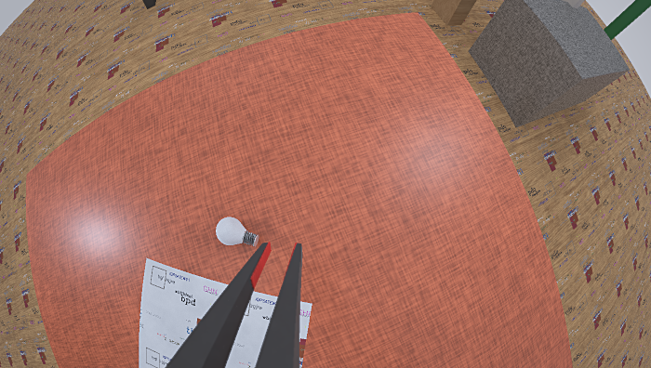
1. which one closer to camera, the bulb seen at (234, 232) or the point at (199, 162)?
The bulb seen at (234, 232) is nearer the lens.
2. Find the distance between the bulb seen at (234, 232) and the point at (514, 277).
They're about 35.0 centimeters apart.
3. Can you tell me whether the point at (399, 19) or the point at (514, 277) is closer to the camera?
I'd say the point at (514, 277).
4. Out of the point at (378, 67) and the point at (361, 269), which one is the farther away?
I think the point at (378, 67).
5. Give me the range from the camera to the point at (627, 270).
85.4 centimeters or so.
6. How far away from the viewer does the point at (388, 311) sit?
It's about 26.5 centimeters away.
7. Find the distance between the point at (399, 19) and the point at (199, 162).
Approximately 37.8 centimeters.
